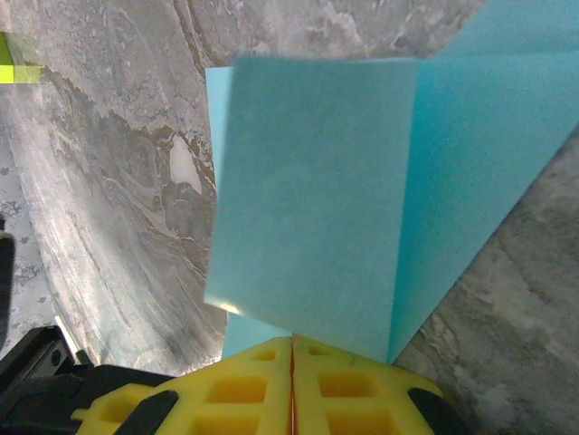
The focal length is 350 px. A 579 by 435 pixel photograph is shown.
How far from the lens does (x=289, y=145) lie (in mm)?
72

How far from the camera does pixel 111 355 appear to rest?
0.319 m

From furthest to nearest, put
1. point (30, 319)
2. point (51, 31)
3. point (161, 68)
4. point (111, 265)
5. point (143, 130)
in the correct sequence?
point (30, 319) → point (111, 265) → point (51, 31) → point (143, 130) → point (161, 68)

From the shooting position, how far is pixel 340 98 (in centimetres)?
6.2

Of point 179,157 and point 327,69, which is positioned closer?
point 327,69

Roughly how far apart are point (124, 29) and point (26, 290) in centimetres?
64.6

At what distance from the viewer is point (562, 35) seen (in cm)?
4.1

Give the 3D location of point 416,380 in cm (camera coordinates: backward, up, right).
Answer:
(-6.7, -3.1, 2.4)

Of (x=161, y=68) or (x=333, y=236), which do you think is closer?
(x=333, y=236)

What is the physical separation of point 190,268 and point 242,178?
65mm

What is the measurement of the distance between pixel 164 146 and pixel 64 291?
42.6cm

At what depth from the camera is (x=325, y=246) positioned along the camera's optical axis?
7.3 cm

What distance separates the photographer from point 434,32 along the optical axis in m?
0.051

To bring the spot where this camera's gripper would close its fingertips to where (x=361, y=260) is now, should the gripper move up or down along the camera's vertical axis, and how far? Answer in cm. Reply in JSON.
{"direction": "up", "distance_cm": 2.7}

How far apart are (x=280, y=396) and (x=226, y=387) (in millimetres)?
15

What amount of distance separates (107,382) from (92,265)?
18.6 centimetres

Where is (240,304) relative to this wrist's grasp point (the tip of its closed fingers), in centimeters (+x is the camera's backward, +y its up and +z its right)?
(-0.6, 1.1, -1.5)

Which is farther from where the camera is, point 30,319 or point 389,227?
point 30,319

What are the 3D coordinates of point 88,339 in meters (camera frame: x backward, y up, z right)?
(-0.409, -0.142, -0.237)

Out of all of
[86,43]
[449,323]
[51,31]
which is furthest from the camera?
[51,31]

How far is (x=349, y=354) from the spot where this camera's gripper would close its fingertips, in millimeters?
20

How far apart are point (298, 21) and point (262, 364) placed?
0.228 feet

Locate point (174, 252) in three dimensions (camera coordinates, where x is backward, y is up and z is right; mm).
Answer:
(-144, -14, -48)

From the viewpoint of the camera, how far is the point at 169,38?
105mm

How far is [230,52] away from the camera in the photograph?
8.6cm

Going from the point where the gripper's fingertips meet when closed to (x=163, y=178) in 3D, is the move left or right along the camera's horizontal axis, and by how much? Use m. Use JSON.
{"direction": "left", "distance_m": 0.049}

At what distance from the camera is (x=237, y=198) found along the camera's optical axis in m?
0.088
